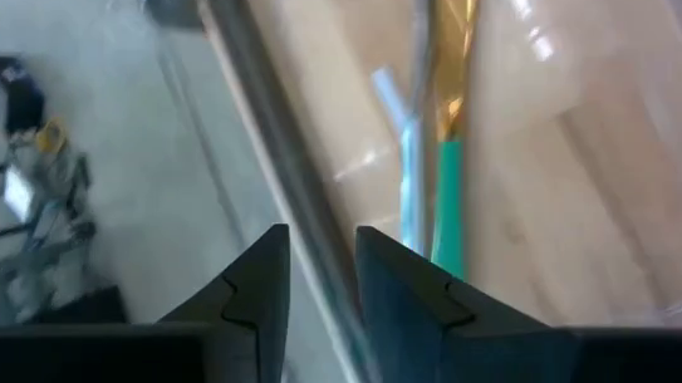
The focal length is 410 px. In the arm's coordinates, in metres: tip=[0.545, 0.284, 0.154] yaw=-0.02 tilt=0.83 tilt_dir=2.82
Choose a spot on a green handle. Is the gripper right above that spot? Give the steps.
Green handle: pixel (449, 224)
Going straight down, the gripper lands at: (488, 188)
Error right in the image ≈ -0.015 m
Error up in the image ≈ -0.019 m
Image right, in the arm's axes = (cos(yaw), sin(yaw)) = (cos(-0.02), sin(-0.02)) = (1.000, -0.020)
Image up, in the arm's axes = (-sin(yaw), cos(yaw)) = (0.020, 1.000)
Move = error right × image right + error up × image up = -0.015 × (1.000, -0.020) + (-0.019) × (0.020, 1.000) = (-0.015, -0.019) m
Target = tip + move = (0.545, 0.284) + (-0.015, -0.019) = (0.530, 0.265) m
Distance to move = √((-0.015)² + (-0.019)²) = 0.024 m
Lined up (within 0.02 m)? 0.024 ≥ 0.02, so no
